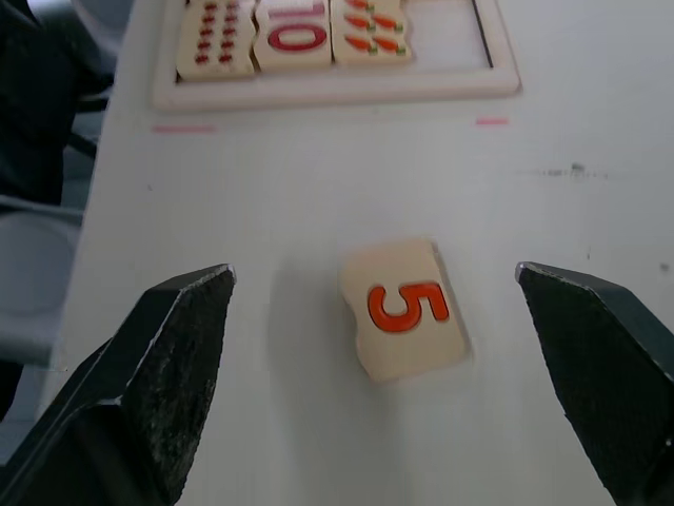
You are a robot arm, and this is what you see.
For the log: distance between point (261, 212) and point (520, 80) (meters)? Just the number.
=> 0.103
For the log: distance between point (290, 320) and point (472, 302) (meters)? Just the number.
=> 0.052
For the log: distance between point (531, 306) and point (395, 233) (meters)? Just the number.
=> 0.044
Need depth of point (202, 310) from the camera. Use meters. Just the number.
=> 0.083
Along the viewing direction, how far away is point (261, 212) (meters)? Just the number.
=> 0.129
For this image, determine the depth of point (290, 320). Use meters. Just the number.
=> 0.116
